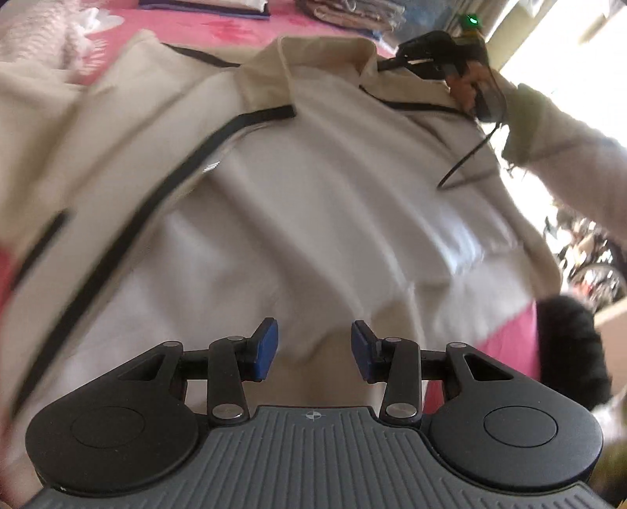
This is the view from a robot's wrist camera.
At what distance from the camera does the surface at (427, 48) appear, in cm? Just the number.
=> 32.9
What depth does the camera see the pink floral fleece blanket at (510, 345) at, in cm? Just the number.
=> 28.2
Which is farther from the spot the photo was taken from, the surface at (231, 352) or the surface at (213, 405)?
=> surface at (231, 352)
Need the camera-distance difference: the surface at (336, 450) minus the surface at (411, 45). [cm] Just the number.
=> -28.3
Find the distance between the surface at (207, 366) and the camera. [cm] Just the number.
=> 8.7
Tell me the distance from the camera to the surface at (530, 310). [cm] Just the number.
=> 32.9
